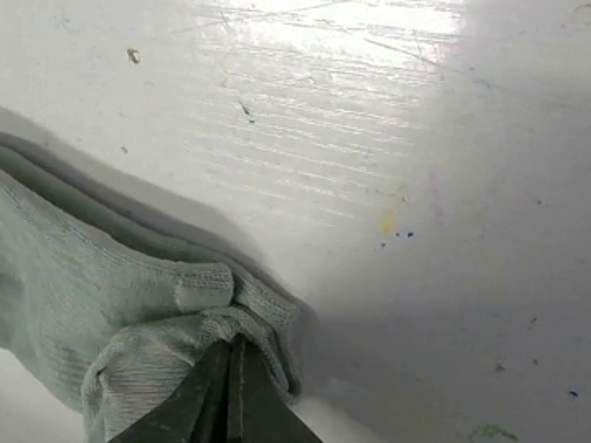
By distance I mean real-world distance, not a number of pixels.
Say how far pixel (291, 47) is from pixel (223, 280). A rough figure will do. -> 2 in or so.
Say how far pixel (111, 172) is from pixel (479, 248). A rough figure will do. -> 3 in or so.
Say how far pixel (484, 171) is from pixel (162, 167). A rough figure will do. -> 3 in or so.
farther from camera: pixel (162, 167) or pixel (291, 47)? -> Pixel (162, 167) lies farther out.
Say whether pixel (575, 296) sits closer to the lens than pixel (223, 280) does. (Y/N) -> Y
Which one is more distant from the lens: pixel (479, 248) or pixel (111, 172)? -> Pixel (111, 172) is farther.
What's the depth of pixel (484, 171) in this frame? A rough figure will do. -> Depth: 4 in.
